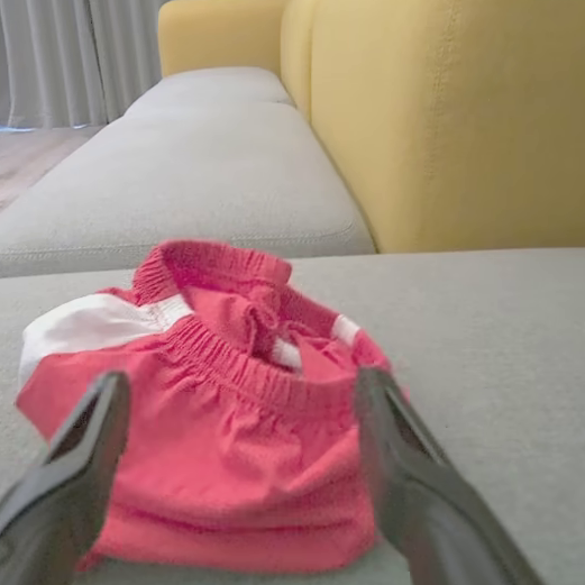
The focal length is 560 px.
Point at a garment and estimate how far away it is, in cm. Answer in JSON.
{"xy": [237, 496], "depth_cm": 21.5}
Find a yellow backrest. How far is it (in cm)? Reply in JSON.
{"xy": [512, 38], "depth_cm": 53.8}
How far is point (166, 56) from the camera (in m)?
2.820
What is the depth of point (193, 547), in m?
0.220
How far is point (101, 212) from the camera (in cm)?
77.0
